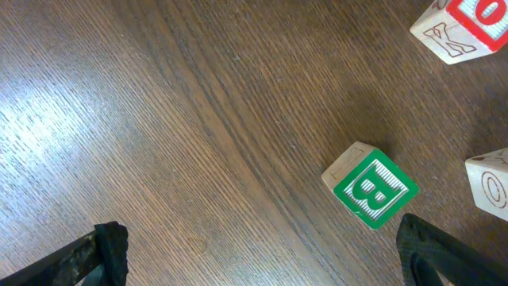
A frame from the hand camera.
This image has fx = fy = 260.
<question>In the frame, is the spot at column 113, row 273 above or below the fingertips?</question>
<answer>below</answer>
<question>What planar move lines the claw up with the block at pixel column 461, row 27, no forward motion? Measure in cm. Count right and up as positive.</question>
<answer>[+11.8, +6.8]</answer>
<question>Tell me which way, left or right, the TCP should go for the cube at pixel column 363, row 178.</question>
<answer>right</answer>
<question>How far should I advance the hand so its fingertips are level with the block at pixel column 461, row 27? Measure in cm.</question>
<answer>8.9</answer>
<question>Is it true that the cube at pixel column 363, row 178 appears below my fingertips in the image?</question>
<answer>no</answer>
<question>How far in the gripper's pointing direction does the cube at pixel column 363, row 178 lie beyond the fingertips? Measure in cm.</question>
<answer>6.1</answer>
